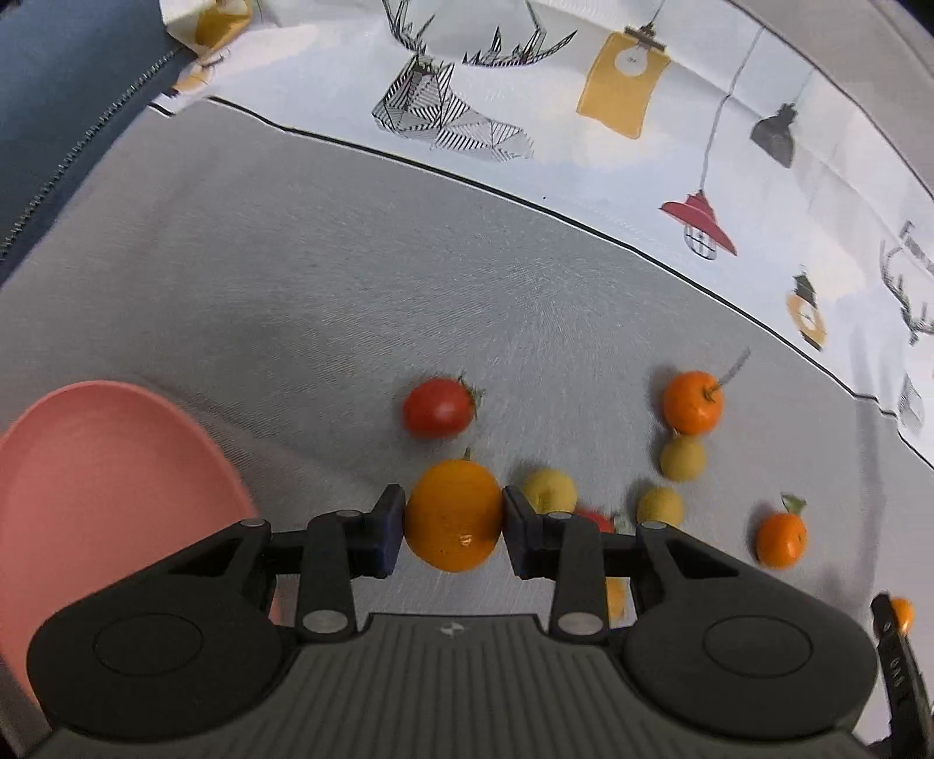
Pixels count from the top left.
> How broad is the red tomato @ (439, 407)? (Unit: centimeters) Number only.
3.5
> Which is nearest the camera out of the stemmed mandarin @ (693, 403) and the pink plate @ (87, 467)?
pink plate
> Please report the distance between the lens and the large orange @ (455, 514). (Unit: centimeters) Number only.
13.1
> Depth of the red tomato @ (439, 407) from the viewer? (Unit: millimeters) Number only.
202
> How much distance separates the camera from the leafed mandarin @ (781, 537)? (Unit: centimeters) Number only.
20.7
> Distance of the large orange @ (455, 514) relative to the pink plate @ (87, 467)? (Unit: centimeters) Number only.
19.2
